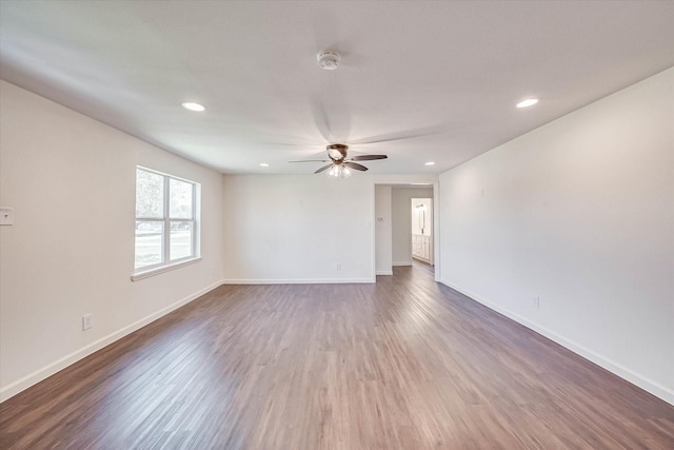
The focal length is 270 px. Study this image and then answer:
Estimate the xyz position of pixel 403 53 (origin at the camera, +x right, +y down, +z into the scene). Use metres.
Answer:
(0.41, -1.06, 1.64)

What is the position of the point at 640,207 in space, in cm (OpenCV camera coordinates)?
(232, -14, 204)

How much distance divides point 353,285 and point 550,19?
4827mm

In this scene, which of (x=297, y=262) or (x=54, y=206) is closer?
(x=54, y=206)

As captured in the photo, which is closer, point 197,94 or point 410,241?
point 197,94

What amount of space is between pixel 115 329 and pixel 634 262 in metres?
4.93

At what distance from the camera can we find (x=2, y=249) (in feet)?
6.38

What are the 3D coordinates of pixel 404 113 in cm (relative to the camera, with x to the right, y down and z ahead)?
(64, -105, 251)

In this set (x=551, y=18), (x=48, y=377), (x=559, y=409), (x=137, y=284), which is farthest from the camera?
(x=137, y=284)

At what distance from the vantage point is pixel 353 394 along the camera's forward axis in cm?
199

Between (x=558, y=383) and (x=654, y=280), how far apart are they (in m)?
1.04

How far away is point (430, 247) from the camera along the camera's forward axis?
8.77 meters

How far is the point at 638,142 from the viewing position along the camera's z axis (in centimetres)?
205

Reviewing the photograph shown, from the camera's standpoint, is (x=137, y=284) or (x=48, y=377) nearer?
(x=48, y=377)

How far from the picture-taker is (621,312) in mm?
2178

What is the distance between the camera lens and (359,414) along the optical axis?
1.78 meters

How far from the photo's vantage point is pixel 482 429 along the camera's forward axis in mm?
1650

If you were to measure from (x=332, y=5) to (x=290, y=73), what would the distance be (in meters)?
0.64

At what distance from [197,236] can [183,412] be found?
350 cm

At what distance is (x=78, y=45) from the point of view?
1554 millimetres

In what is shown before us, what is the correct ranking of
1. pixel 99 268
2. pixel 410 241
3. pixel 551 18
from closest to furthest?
pixel 551 18, pixel 99 268, pixel 410 241

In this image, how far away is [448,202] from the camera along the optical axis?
5383mm

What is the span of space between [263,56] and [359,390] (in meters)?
2.44
